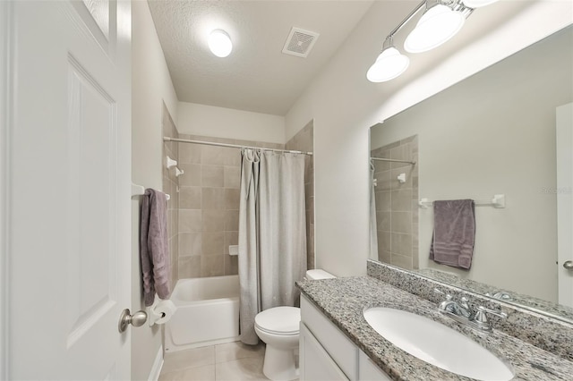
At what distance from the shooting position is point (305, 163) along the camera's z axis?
2441mm

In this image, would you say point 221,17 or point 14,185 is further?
point 221,17

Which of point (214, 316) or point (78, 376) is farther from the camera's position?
point (214, 316)

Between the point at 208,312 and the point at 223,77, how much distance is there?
87.2 inches

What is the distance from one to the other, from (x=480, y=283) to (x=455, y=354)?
30 centimetres

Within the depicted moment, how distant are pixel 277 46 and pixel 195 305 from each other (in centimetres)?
230

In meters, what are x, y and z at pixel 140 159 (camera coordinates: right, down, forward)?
(-0.85, -0.18, 1.32)

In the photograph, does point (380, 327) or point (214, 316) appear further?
point (214, 316)

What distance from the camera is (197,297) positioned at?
2.56 m

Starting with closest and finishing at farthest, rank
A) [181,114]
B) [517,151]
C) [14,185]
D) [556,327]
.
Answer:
1. [14,185]
2. [556,327]
3. [517,151]
4. [181,114]

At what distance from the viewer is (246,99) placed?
2658 mm

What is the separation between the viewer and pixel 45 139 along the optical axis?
1.24 ft

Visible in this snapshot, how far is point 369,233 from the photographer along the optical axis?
57.9 inches

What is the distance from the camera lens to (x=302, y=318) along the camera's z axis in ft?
4.11

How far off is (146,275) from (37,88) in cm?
128

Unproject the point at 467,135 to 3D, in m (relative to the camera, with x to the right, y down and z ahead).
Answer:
(0.76, -0.23, 0.96)

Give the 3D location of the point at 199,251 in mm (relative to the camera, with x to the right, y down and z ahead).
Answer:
(-1046, 735, 2727)

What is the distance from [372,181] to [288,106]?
179 cm

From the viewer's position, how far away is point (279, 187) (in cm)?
224

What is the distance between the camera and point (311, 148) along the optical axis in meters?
2.35

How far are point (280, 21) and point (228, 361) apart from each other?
2.62 metres

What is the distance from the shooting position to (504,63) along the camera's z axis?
0.83 meters

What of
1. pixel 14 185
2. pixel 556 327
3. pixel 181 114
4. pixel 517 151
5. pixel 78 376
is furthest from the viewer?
pixel 181 114
